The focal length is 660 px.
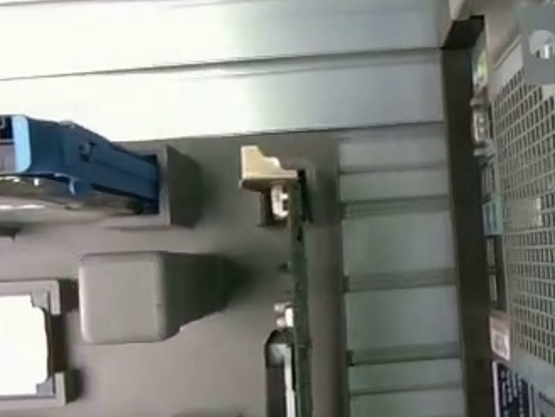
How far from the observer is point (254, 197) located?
356mm

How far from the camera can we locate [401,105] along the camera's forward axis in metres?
0.353

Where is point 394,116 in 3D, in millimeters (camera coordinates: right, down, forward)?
(63, -49, 354)

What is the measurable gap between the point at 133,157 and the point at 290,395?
4.77 inches

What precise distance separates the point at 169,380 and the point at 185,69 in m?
0.166

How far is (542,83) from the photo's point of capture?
0.198 m

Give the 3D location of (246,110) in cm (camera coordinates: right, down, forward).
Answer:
(-1.5, -5.2, 36.5)

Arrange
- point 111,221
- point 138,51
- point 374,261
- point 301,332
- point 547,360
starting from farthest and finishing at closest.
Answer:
point 138,51 > point 374,261 > point 111,221 > point 301,332 > point 547,360

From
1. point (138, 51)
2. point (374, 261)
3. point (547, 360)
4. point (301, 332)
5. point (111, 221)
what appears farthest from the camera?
point (138, 51)

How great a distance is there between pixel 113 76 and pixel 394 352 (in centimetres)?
21.1

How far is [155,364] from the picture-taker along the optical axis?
35.5cm

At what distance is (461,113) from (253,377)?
0.575 ft

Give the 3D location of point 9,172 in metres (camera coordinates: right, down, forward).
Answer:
(-0.080, -0.010, 0.213)

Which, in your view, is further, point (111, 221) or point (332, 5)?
point (332, 5)

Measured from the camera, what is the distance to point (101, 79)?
0.377 m

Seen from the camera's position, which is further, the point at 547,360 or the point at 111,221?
the point at 111,221

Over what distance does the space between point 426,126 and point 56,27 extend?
0.205 m

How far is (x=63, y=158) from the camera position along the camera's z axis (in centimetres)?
21.5

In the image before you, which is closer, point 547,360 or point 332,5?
point 547,360

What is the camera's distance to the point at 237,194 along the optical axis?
357 mm

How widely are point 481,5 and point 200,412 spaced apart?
244mm

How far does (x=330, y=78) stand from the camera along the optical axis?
14.18 inches

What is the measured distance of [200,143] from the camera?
0.362 m
